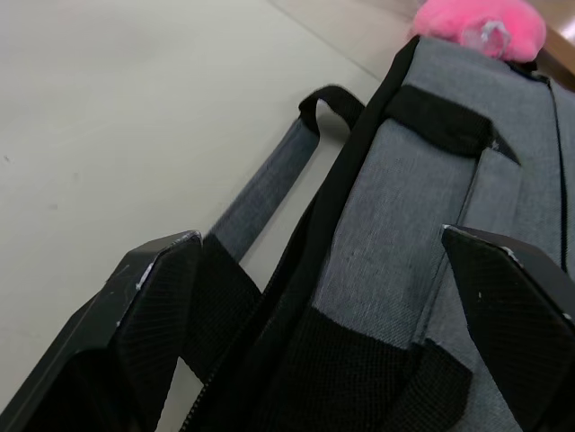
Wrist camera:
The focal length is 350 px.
Q: dist the surface at (230,264) to the surface at (521,92)?
1. 18.4 cm 2. 8.7 cm
A: 1.
Q: Which object, the surface at (253,194) or the surface at (453,67), has more distance to the camera?
1. the surface at (453,67) 2. the surface at (253,194)
A: 1.
Q: Tell me how far into the scene the surface at (521,92) sits, measured from the camera.
1. 19.6 cm 2. 12.8 cm
A: 1.
Q: What's the extra depth of the surface at (230,264) beyond the surface at (177,358)?
1. 4.2 cm 2. 6.1 cm
A: 2.
Q: What's the distance to the surface at (365,356) from the camera position?
1. 17.8 cm 2. 9.8 cm 3. 5.4 cm
A: 2.
Q: Looking at this photo, what's the depth of the surface at (301,286)?
1. 6.1 cm 2. 11.3 cm 3. 3.3 cm 4. 20.7 cm
A: 2.
